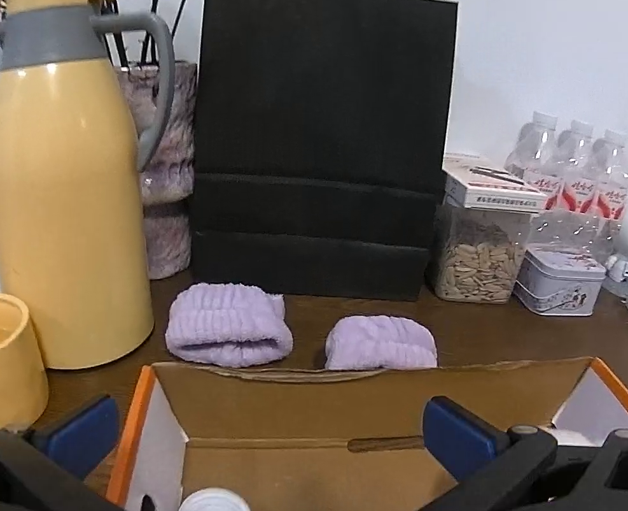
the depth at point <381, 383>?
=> Around 29.9 centimetres.
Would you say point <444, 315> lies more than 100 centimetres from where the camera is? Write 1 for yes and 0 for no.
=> 0
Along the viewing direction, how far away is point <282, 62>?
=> Around 43.8 centimetres.
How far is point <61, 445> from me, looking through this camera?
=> Around 9.7 centimetres.
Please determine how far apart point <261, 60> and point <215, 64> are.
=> Around 4.5 centimetres.
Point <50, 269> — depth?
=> Around 32.2 centimetres.
